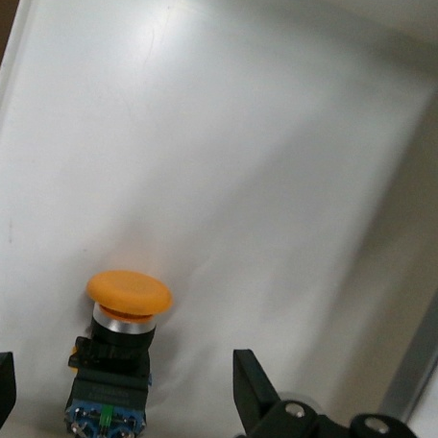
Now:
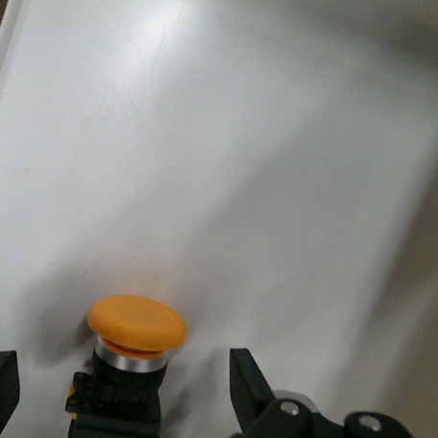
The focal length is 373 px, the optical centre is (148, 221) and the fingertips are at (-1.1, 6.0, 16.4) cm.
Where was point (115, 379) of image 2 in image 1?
[110, 339]
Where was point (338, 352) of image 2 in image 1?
[310, 323]
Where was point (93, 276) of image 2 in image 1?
[92, 253]
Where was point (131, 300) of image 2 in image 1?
[125, 274]
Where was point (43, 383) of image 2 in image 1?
[50, 345]
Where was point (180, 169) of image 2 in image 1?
[170, 163]
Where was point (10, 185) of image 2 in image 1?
[20, 175]
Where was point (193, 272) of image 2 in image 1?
[181, 251]
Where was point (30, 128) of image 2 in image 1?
[37, 124]
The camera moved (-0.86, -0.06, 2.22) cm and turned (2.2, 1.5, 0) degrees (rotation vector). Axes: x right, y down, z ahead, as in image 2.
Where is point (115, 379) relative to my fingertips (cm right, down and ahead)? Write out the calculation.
Same point in image 1: (110, 339)
Lens distortion: small
With the camera's turn undone = (110, 339) rotated by (-2.2, -1.5, 0) degrees = (100, 355)
Disparity in y = 355 − 379 = -24 px
Pixels from centre = 355 − 221 = 134 px
Depth = (focal length × move down − pixels from centre × move ahead) ÷ disparity = (373 × (-0.06) − 134 × 2.22) ÷ (-24) = (-22.38 − 297.48) ÷ (-24) = -319.86 ÷ (-24) = 13.3 cm
Right of the camera = (x − centre x) × depth ÷ focal length = (115 − 148) × 13.3 ÷ 373 = -1.2 cm
Down from the camera = (y − centre y) × depth ÷ focal length = (379 − 221) × 13.3 ÷ 373 = 5.6 cm
From the fingertips = (right, down, depth) − fingertips = (-1.2, 5.6, 13.3) − (-1.1, 6.0, 16.4) = (-0.1, -0.4, -3.1) cm
Between the fingers? maybe
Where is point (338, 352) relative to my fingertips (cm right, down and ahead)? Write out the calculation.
Same point in image 1: (310, 323)
Lens distortion: small
With the camera's turn undone = (310, 323) rotated by (-2.2, -1.5, 0) degrees = (300, 337)
Disparity in x = 300 − 338 = -38 px
Pixels from centre = 300 − 148 = 152 px
Depth = (focal length × move right − pixels from centre × move ahead) ÷ disparity = (373 × (-0.86) − 152 × 2.22) ÷ (-38) = (-320.78 − 337.44) ÷ (-38) = -658.22 ÷ (-38) = 17.3 cm
Right of the camera ≈ 8.9 cm
Down from the camera ≈ 6.2 cm
From the fingertips = (right, down, depth) − fingertips = (8.9, 6.2, 17.3) − (-1.1, 6.0, 16.4) = (10.0, 0.2, 0.9) cm
Between the fingers? no
